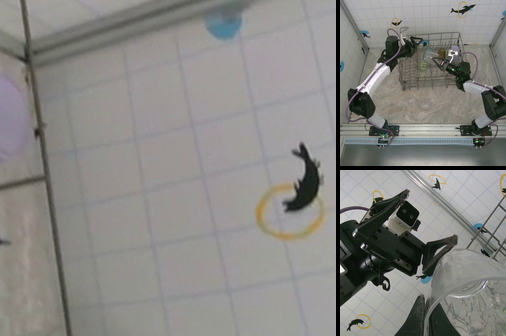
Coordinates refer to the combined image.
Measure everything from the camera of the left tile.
In the real scene, the spot at pixel (289,26) and the spot at pixel (108,259) are separated by 0.384 meters, point to point.
Relative to the camera, the spot at pixel (271,137) sits at a depth of 0.769 meters.
The distance from the camera to the spot at pixel (108,259) is 0.819 meters.
As far as I can tell, the spot at pixel (289,26) is 0.773 meters from the camera.
The z-distance from the camera to the spot at pixel (307,177) is 0.753 meters.
The 3D distance between the spot at pixel (307,177) and the spot at pixel (271,137) comes to 0.065 meters.
The actual distance between the spot at pixel (101,221) and the spot at pixel (244,264) is close to 0.199 meters.
